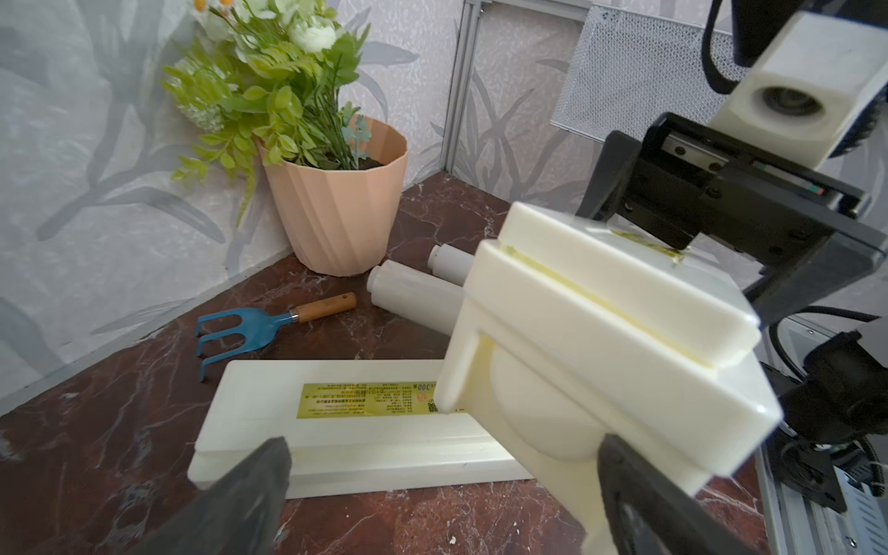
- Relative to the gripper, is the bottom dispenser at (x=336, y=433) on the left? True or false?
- true
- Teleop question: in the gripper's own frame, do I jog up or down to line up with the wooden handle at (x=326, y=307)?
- down
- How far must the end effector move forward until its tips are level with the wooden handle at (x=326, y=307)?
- 30.6 centimeters
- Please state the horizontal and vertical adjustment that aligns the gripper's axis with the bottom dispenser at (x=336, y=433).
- left by 8.7 centimeters; down by 13.7 centimeters
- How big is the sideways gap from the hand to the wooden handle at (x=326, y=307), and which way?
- left by 16.1 centimeters
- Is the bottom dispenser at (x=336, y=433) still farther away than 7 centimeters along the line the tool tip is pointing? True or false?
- true
